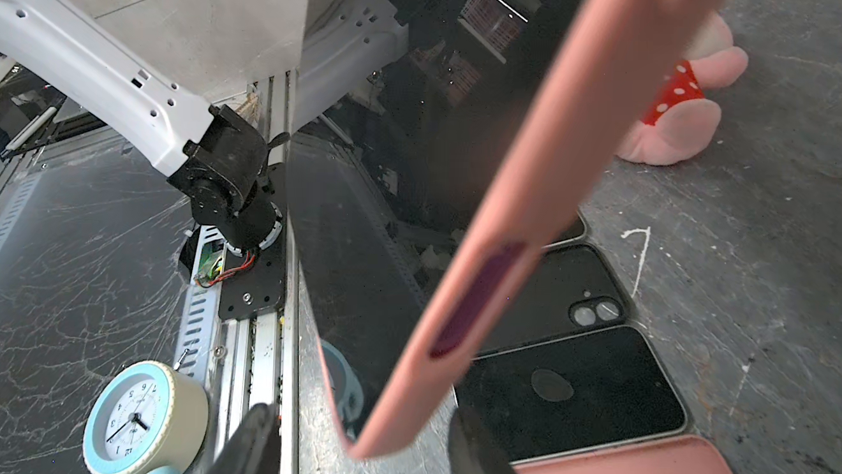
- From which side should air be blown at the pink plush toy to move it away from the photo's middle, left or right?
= left
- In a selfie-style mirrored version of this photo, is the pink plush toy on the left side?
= yes
